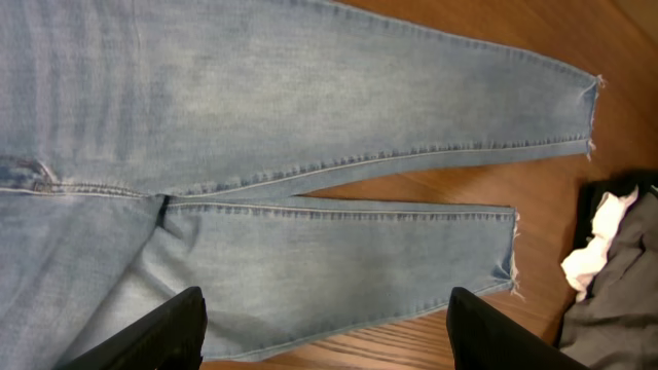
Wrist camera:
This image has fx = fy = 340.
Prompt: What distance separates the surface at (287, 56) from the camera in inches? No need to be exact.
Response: approximately 14 in

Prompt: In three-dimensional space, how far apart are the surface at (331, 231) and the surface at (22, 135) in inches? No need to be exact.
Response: approximately 12 in

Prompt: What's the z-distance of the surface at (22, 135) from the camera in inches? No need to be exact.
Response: approximately 11 in

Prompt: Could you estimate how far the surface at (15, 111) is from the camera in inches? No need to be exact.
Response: approximately 11 in

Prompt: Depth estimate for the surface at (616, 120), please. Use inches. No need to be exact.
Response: approximately 22 in

